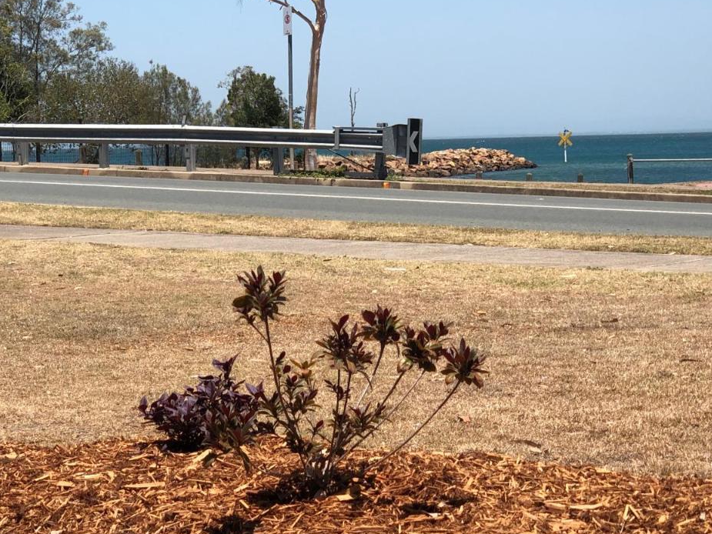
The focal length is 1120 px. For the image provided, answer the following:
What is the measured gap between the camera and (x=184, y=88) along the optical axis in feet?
195

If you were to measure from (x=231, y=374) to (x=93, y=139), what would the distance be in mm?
20467

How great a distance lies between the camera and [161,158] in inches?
1278

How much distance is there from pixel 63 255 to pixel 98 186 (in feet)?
31.7

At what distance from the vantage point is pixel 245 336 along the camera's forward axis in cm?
774

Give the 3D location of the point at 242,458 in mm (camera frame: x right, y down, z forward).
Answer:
(-426, 718, 4213)

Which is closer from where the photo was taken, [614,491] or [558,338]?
[614,491]

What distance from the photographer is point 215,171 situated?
2452 cm

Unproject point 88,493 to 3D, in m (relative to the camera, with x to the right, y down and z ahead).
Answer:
(-1.00, 0.85, 4.23)

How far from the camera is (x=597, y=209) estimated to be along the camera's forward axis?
17.9 meters

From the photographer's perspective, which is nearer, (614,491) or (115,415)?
(614,491)

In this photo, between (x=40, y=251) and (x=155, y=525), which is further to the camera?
(x=40, y=251)

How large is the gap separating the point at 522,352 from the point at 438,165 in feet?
220

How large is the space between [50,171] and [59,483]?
21338mm

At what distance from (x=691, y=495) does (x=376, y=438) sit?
61.9 inches

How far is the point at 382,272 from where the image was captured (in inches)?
417

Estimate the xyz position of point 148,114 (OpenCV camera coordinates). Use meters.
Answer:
(-10.01, -7.39, 54.18)

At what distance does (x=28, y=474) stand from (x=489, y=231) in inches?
414

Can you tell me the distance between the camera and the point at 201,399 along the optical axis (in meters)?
4.74

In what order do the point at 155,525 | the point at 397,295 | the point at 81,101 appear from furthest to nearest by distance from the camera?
1. the point at 81,101
2. the point at 397,295
3. the point at 155,525

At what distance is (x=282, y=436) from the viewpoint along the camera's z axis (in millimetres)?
5019

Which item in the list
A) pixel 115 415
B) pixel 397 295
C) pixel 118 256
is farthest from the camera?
pixel 118 256

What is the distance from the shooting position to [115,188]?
20317 millimetres
